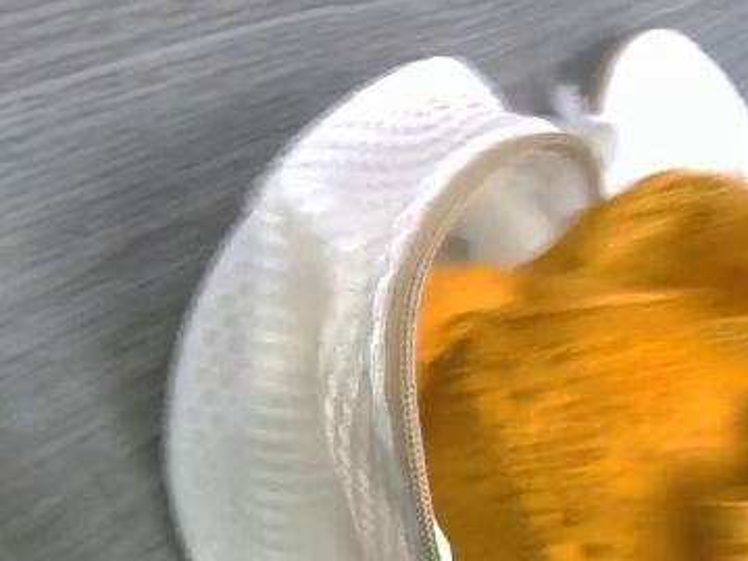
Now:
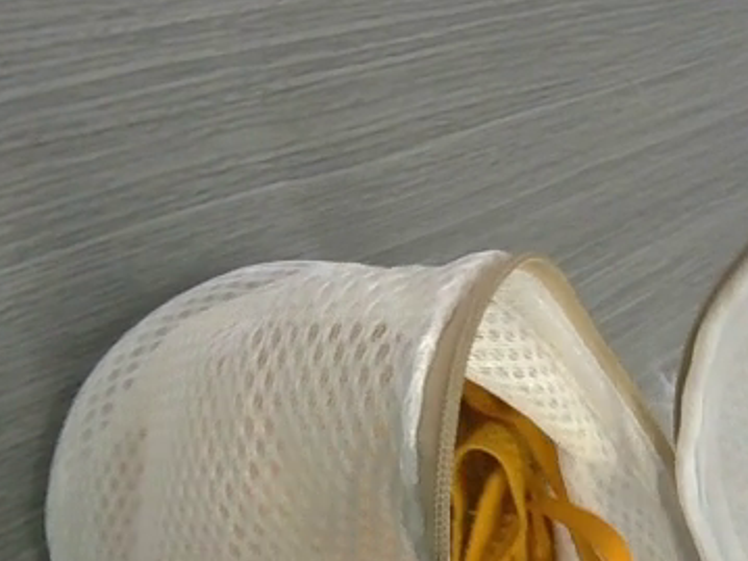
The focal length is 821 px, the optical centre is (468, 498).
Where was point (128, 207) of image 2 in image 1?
[138, 26]
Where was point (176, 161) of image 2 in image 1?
out of view
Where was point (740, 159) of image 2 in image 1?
out of view
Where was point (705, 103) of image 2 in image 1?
out of view
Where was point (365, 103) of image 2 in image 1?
out of view
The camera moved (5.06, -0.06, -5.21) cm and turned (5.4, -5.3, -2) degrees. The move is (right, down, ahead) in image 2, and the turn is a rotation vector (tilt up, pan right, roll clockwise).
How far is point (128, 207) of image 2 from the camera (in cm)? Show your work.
Same point in image 1: (138, 26)
Lens distortion: small
Corrected for the turn = (138, 26) rotated by (-5.4, 5.3, 2) degrees = (250, 127)
Parallax in x = 250 − 128 = 122 px
Pixels from centre = 250 − 468 = -218 px
Depth = (focal length × move right − pixels from centre × move ahead) ÷ parallax = (821 × 5.06 − (-218) × (-5.21)) ÷ 122 = (4154.26 − 1135.78) ÷ 122 = 3018.48 ÷ 122 = 24.7 cm
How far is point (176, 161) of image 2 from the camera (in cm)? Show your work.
Same point in image 1: out of view, so can't triangulate
Estimated depth ≈ 25.4 cm
